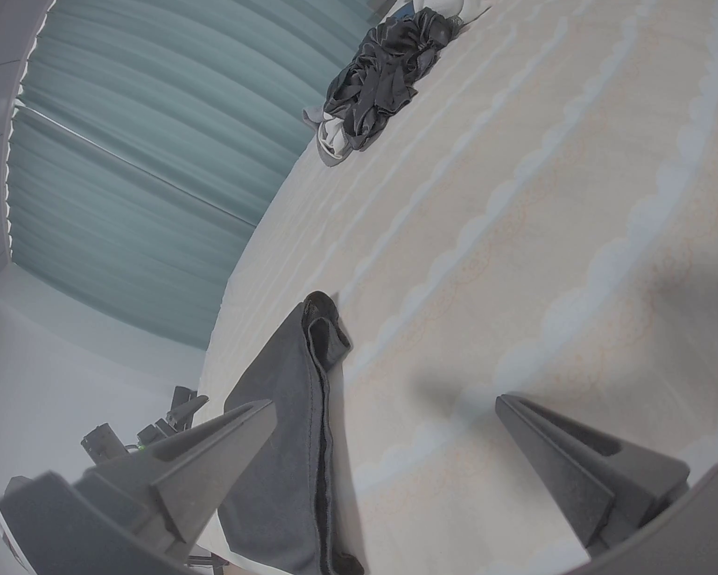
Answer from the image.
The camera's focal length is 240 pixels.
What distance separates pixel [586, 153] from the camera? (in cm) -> 8.5 cm
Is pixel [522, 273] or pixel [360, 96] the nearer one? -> pixel [522, 273]
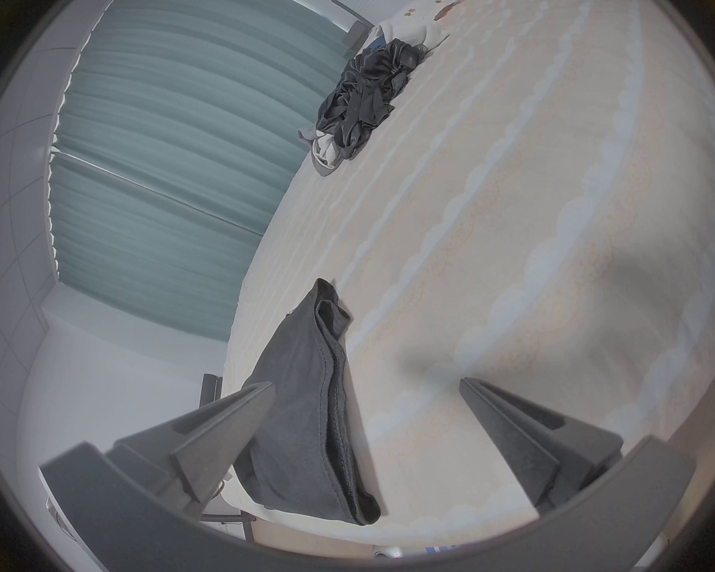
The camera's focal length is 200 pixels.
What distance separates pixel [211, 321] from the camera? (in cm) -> 206.8 cm
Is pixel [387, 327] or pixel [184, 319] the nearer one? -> pixel [387, 327]
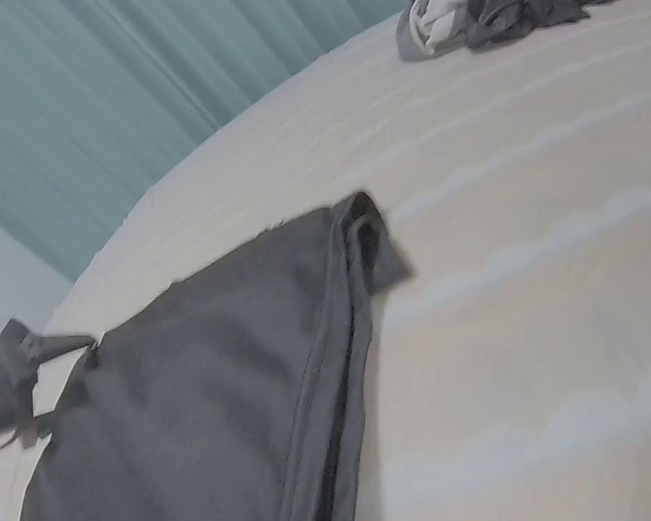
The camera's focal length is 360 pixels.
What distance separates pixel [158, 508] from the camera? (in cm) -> 13.0 cm
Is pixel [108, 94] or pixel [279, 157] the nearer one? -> pixel [279, 157]
